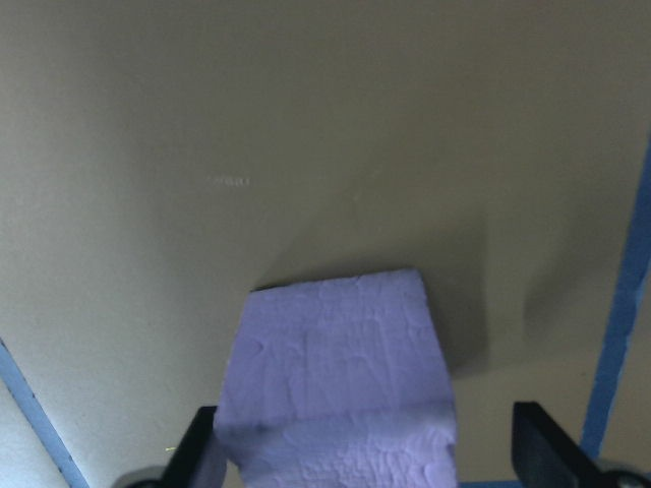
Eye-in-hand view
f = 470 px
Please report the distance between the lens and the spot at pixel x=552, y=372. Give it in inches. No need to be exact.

~7 inches

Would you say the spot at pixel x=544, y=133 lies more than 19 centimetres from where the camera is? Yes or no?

no

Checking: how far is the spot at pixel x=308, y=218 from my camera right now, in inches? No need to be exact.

~6 inches

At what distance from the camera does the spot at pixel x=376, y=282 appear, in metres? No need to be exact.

~0.16 metres

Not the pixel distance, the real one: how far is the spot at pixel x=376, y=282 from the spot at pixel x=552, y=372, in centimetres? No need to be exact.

~9 centimetres

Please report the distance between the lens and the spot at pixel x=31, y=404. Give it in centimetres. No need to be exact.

~20 centimetres

